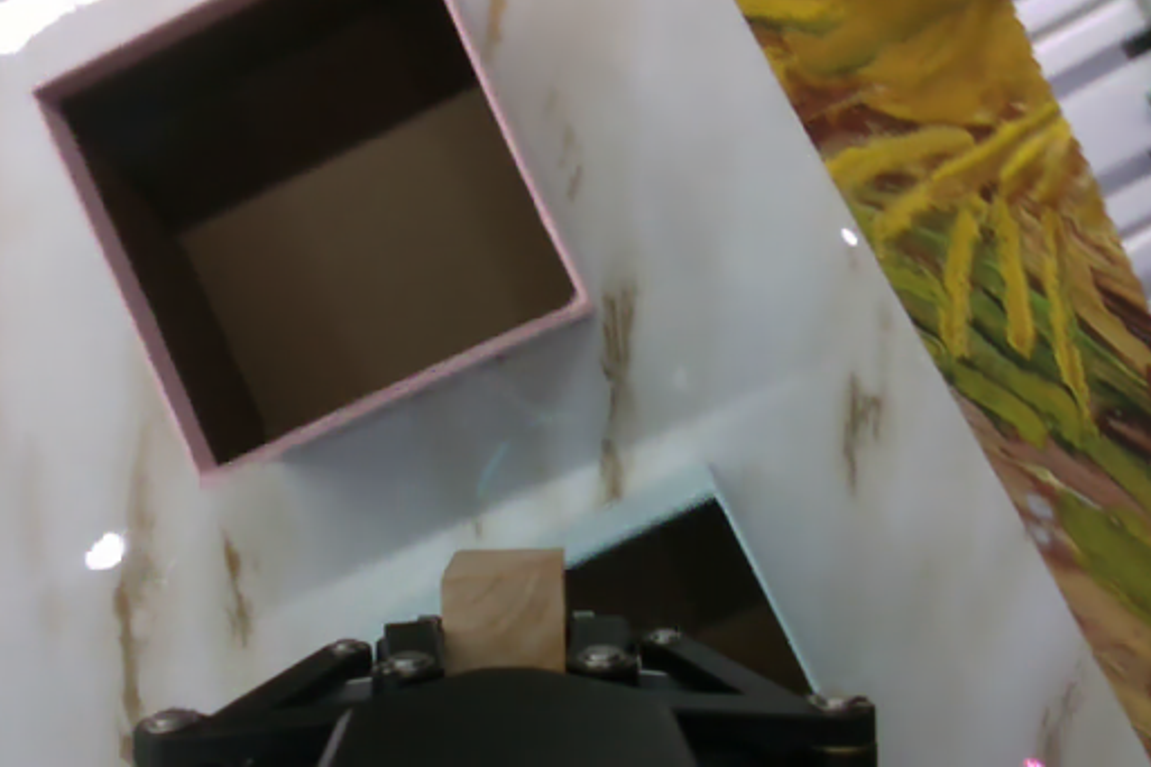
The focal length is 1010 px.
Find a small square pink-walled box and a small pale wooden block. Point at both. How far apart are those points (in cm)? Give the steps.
Small square pink-walled box: at (339, 259), depth ~ 40.2 cm
Small pale wooden block: at (503, 586), depth ~ 14.6 cm
Difference in the image plane ~ 10.0 cm
Depth difference = 40.2 - 14.6 = 25.6 cm
Straight-line distance = sqrt(difference in the image plane**2 + depth difference**2) = sqrt(10.0**2 + 25.6**2) = 27.5 cm
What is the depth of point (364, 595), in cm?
40.4
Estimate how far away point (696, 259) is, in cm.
38.9
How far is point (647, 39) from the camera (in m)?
0.39
